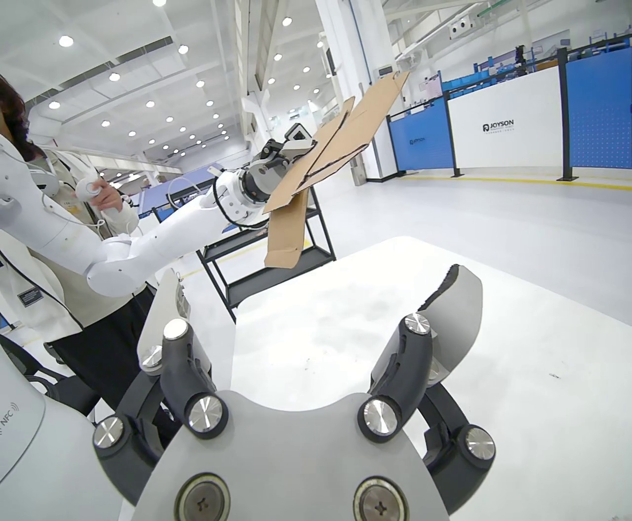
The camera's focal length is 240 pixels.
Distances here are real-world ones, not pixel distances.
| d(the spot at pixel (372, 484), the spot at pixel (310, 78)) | 6.17 m |
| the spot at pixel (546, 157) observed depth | 2.13 m |
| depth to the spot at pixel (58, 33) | 2.40 m |
